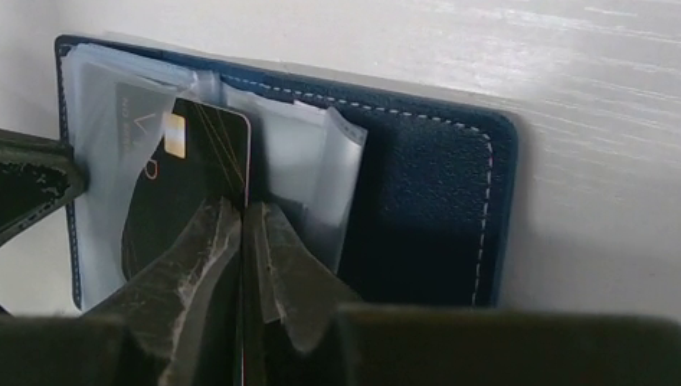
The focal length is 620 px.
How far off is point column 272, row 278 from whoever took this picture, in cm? 10 centimeters.
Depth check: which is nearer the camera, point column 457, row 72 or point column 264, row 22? Point column 457, row 72.
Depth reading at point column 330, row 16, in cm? 13 centimeters.
